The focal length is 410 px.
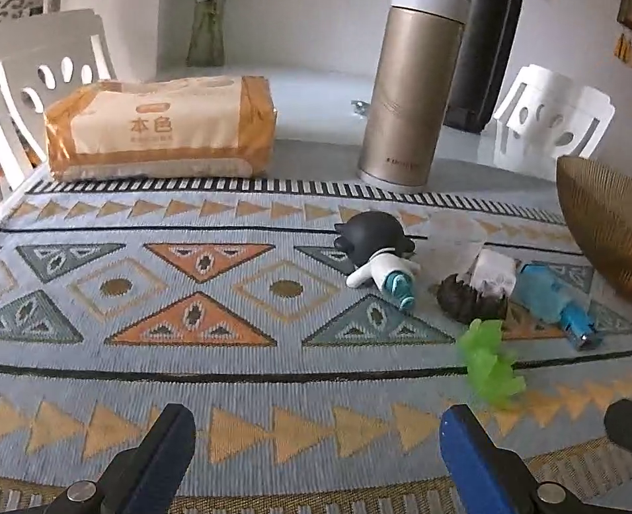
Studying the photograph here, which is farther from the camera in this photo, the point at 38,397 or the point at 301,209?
the point at 301,209

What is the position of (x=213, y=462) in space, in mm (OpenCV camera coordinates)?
(-40, 78, 140)

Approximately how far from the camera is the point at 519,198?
427mm

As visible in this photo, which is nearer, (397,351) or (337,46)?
(397,351)

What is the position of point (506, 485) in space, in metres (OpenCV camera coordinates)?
(0.041, 0.048, 0.070)

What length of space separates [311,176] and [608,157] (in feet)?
4.706

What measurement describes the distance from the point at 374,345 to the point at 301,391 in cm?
5.0

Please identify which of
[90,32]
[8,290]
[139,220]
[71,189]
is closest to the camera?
[8,290]

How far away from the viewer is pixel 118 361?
0.172 metres

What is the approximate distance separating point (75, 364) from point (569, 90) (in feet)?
3.364

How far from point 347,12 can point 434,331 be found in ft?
3.180

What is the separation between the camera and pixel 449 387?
18.8 cm

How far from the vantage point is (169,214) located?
285mm

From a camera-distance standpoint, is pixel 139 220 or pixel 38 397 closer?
pixel 38 397

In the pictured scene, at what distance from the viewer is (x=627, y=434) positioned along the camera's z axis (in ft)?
0.371

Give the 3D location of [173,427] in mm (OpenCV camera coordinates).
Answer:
(-37, 43, 92)

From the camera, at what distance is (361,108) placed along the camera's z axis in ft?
2.042

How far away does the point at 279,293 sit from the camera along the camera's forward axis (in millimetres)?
229

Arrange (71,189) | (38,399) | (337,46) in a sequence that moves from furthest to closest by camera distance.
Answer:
(337,46)
(71,189)
(38,399)

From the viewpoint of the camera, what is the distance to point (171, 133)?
29.7 centimetres

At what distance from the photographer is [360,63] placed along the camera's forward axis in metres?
1.002

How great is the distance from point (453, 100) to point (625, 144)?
111.5 centimetres

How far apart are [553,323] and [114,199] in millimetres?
341
